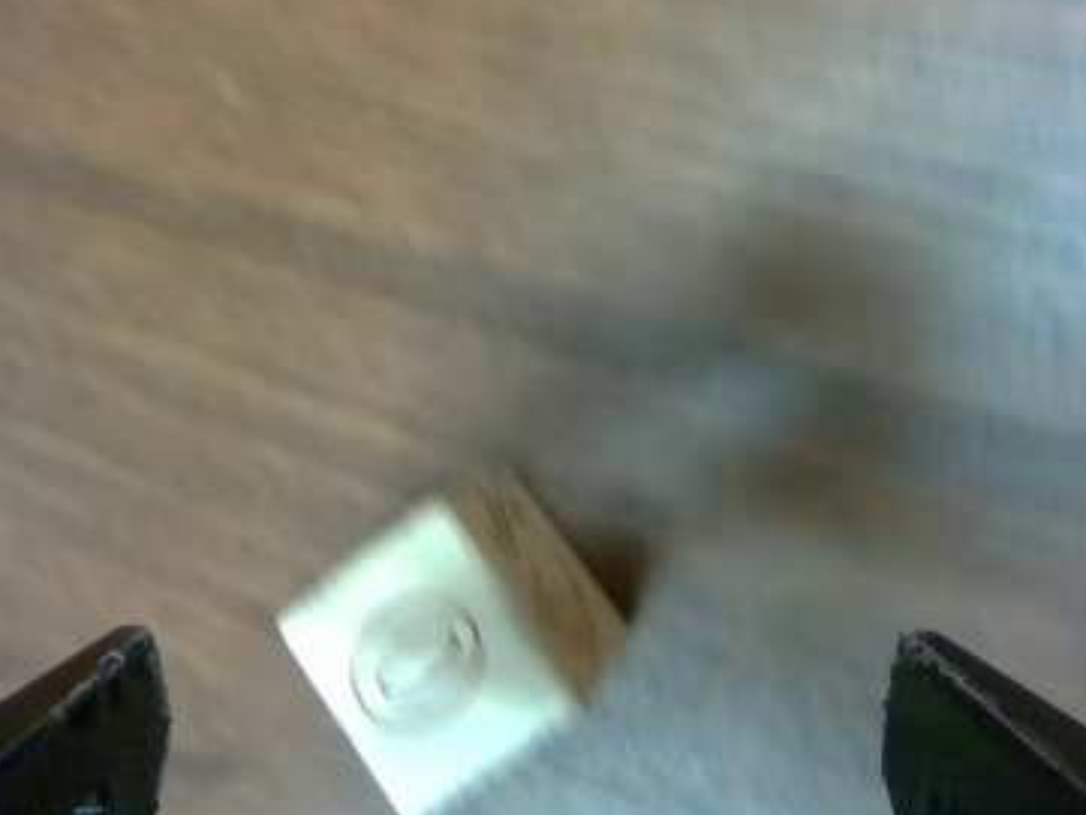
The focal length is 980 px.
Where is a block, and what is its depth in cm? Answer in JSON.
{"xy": [452, 636], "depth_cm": 11.8}
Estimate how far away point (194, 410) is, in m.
0.166
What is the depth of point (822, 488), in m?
0.134
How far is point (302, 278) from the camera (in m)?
0.160
